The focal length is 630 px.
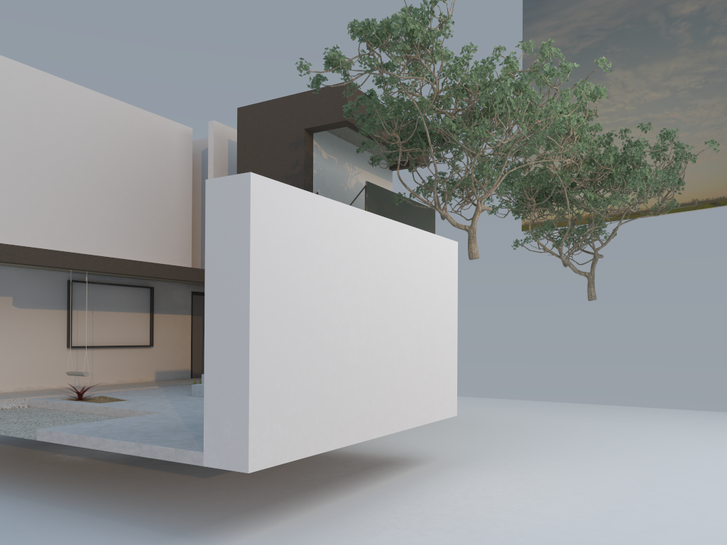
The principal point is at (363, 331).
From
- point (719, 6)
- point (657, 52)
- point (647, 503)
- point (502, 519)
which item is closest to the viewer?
point (502, 519)

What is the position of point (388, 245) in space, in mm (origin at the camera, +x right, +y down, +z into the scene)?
(275, -937, 6837)

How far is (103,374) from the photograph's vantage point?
12.5 meters

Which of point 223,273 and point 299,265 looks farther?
point 299,265

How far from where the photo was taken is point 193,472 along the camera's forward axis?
25.6ft

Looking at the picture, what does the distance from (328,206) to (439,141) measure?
19.5 ft

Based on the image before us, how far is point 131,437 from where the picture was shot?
5.87 meters

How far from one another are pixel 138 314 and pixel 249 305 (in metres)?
9.16

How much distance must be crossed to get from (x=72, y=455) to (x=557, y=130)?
9.59m

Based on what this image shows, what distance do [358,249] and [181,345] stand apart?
29.6ft

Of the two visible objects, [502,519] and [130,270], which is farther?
[130,270]

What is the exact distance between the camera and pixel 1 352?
35.4 ft

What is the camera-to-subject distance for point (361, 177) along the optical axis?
14.1m

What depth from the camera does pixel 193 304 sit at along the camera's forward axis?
14637 millimetres

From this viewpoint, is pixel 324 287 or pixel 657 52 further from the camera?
pixel 657 52

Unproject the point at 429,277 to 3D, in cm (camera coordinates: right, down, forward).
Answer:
(81, -67, 773)

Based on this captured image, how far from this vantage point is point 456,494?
679cm

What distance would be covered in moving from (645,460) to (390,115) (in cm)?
627

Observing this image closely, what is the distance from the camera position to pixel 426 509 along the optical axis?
623 cm

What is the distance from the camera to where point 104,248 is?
41.1 ft

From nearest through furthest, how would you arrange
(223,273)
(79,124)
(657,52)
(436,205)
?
1. (223,273)
2. (436,205)
3. (79,124)
4. (657,52)

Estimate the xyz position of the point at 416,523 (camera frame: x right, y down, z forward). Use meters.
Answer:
(0.49, 1.76, 5.76)

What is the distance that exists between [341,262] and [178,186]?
9.42 m
